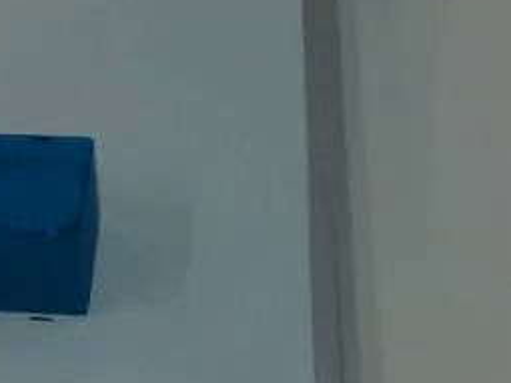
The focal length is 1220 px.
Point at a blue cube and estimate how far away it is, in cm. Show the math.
Position in the image: (21, 233)
Endpoints: (17, 311), (24, 134)
Size in the image = sqrt((24 - 17)^2 + (311 - 134)^2) = 177 px
True size: about 6.8 cm
Depth = focal length * true size / size in the image = 1220 * 6.8 / 177 = 46.9 cm
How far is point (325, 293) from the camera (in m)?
0.481
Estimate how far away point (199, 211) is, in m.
0.509
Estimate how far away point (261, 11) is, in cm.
58.8
